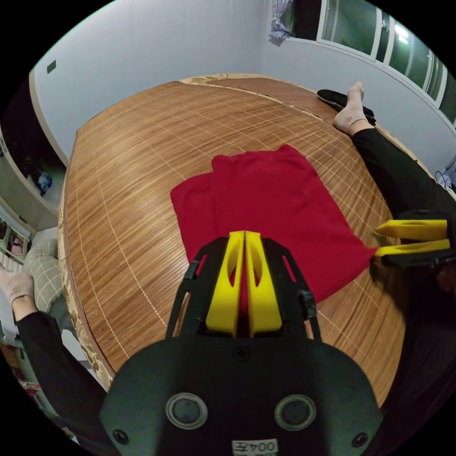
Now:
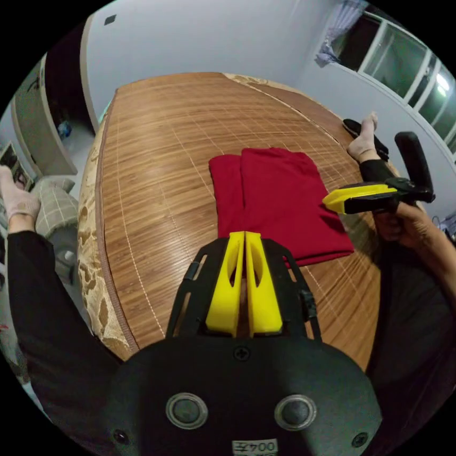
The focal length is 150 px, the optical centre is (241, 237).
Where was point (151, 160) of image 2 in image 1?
[108, 215]
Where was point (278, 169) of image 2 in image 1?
[256, 179]
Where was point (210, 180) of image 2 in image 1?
[174, 223]
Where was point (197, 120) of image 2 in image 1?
[152, 144]
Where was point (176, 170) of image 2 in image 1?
[135, 222]
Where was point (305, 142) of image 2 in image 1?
[283, 129]
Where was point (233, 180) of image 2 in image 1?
[200, 216]
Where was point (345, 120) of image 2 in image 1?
[319, 92]
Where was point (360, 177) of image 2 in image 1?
[356, 153]
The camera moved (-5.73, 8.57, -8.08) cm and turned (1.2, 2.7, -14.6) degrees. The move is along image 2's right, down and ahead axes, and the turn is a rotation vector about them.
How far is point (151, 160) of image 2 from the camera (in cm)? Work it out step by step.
Same point in image 1: (108, 215)
Lens distortion: too large to triangulate
Depth by eye ≈ 34.1 cm
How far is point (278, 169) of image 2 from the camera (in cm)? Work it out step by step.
Same point in image 1: (256, 179)
Lens distortion: too large to triangulate
Depth by eye ≈ 40.2 cm
